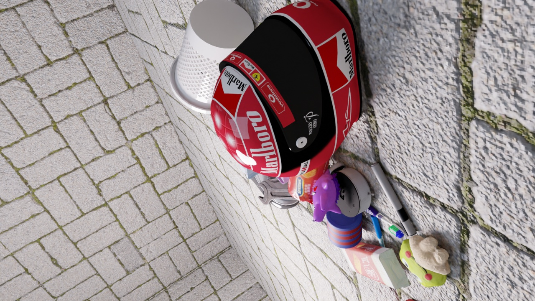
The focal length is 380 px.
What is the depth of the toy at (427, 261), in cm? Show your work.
Edge pixels: (427, 236), (427, 287)
Physical size parallel to the image plane ≈ 8.5 cm
Size in the image = 287 - 236 = 51 px
Distance from the camera = focal length · physical size / size in the image = 380 · 8.5 / 51 = 63.3 cm
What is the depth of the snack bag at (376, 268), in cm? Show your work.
Edge pixels: (342, 249), (407, 277)
Physical size parallel to the image plane ≈ 15.3 cm
Size in the image = √((407 - 342)² + (277 - 249)²) = 71 px
Distance from the camera = focal length · physical size / size in the image = 380 · 15.3 / 71 = 81.9 cm
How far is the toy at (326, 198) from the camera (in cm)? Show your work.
Edge pixels: (322, 175), (323, 220)
Physical size parallel to the image plane ≈ 8.7 cm
Size in the image = √((323 - 322)² + (220 - 175)²) = 45 px
Distance from the camera = focal length · physical size / size in the image = 380 · 8.7 / 45 = 73.5 cm
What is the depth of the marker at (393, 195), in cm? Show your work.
Edge pixels: (374, 163), (413, 235)
Physical size parallel to the image plane ≈ 14.2 cm
Size in the image = √((413 - 374)² + (235 - 163)²) = 82 px
Distance from the camera = focal length · physical size / size in the image = 380 · 14.2 / 82 = 65.8 cm
